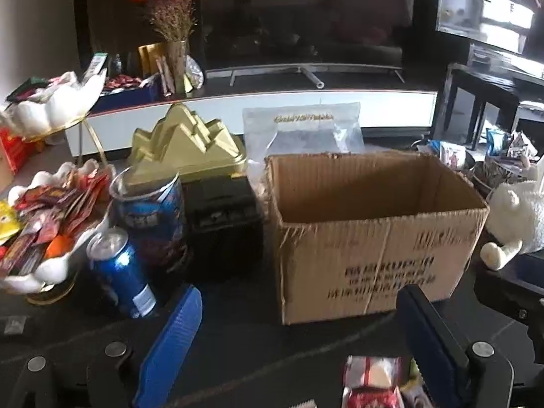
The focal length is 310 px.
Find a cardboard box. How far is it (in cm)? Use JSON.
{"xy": [361, 227], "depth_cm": 26.8}
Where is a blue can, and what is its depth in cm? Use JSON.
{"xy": [110, 252], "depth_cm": 28.5}
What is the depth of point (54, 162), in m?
1.622
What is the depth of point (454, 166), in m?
0.555
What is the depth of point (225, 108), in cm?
130.4
